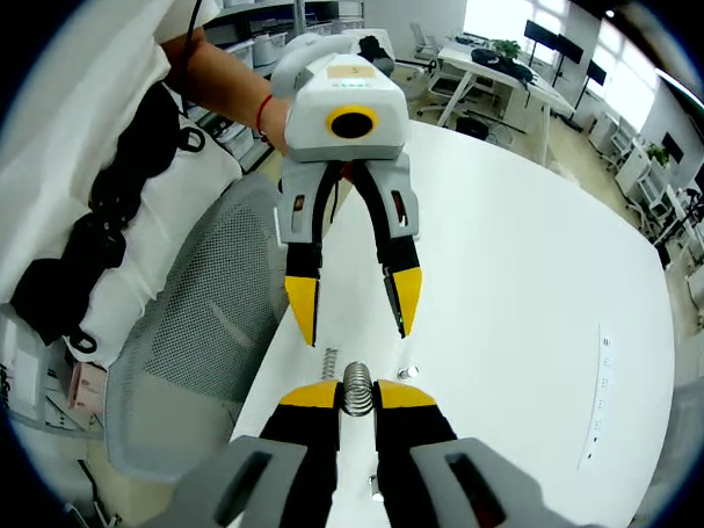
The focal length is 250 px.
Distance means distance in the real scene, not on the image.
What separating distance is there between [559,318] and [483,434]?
0.243m

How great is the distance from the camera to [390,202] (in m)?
0.164

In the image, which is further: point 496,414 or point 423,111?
point 423,111

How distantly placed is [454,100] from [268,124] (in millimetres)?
1951

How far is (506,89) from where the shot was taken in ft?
6.001

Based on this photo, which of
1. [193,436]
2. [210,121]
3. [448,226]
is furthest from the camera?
[210,121]

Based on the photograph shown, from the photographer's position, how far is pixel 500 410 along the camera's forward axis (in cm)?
25.2

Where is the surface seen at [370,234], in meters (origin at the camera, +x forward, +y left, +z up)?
(0.402, -0.031, 0.048)

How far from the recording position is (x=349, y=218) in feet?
1.378

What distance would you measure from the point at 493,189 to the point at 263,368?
55.3 cm

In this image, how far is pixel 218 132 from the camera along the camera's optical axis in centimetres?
129.6

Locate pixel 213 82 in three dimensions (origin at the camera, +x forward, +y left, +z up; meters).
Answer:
(0.193, 0.163, 0.212)

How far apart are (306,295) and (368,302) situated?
7.75 inches

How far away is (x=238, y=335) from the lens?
1.055ft

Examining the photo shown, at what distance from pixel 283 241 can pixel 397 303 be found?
87 millimetres

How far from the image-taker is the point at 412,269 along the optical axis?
16.3 cm

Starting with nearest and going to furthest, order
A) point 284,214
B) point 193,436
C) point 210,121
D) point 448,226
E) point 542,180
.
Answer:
point 284,214
point 193,436
point 448,226
point 542,180
point 210,121

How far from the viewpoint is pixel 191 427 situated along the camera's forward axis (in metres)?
0.219

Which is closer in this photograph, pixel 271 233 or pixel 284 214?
pixel 284 214

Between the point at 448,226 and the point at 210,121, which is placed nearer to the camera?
the point at 448,226

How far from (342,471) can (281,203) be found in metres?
0.314

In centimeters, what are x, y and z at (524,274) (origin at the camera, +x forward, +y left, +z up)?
(35.4, -30.5, -1.7)

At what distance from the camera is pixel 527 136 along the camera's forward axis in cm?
197.7
